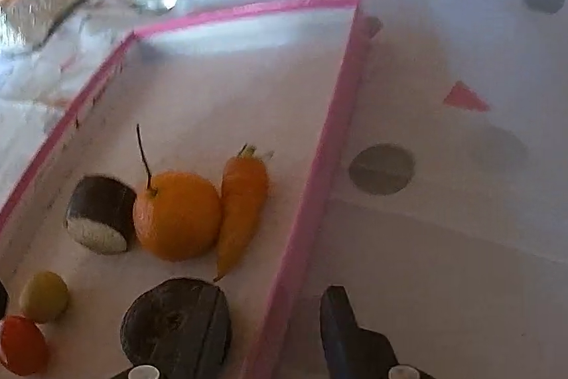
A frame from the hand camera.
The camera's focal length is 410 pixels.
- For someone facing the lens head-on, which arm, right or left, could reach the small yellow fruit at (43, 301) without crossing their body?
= right
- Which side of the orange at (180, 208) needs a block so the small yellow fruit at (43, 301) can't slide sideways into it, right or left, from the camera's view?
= left
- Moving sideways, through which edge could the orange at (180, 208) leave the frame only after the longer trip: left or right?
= right
